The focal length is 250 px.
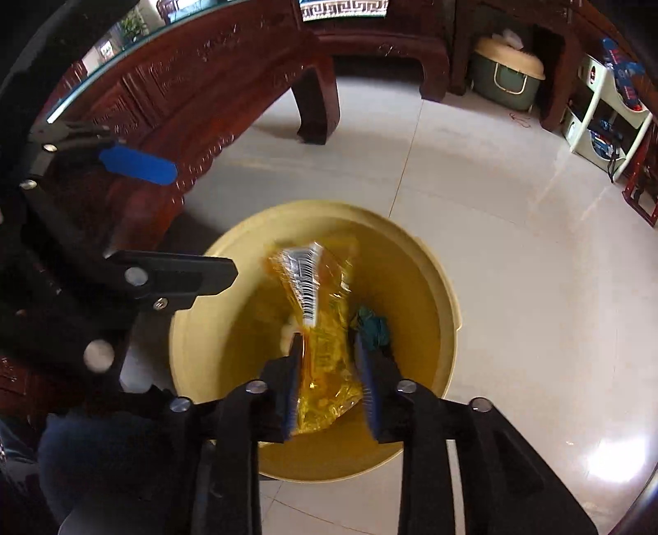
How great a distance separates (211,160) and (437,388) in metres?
0.417

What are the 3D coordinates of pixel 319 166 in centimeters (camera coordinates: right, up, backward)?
(-2.3, 31.7, -68.0)

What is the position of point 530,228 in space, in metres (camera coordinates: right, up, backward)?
(0.553, 0.130, -0.514)

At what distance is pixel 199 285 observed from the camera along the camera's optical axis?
0.081m

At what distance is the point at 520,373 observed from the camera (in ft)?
1.282

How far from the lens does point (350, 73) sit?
94.5 cm

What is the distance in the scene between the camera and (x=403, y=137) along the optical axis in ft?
2.274

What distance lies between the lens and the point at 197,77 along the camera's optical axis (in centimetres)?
25.9

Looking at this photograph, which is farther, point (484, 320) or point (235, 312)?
point (484, 320)

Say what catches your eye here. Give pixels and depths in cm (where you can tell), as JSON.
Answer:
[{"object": "yellow trash bin", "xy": [436, 296], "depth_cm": 22.2}, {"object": "green lidded container", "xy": [506, 74]}, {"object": "yellow snack wrapper", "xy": [318, 325]}]

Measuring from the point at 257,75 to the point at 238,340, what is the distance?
47.3cm

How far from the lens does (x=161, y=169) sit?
12.8 cm

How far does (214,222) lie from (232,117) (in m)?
0.372

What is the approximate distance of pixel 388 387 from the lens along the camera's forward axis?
3.26 inches

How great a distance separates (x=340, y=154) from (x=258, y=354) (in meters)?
0.588

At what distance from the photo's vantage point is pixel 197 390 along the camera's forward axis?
8.61 inches

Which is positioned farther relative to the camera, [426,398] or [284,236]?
[284,236]

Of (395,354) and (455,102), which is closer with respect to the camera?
(395,354)
